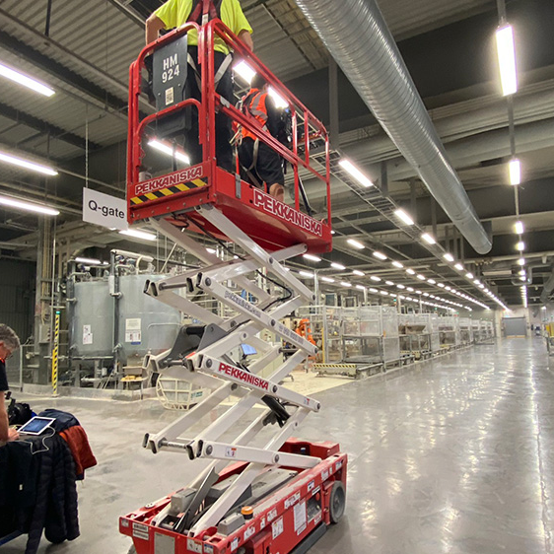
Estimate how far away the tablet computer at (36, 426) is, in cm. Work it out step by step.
Opposite edges: (17, 431), (55, 418)
Physical span: about 30.5 cm
Span in the image = sqrt((55 - 17)^2 + (431 - 418)^2) = 40 px
Focal length: about 400 px
Distance = focal length * physical span / span in the image = 400 * 30.5 / 40 = 305.0 cm
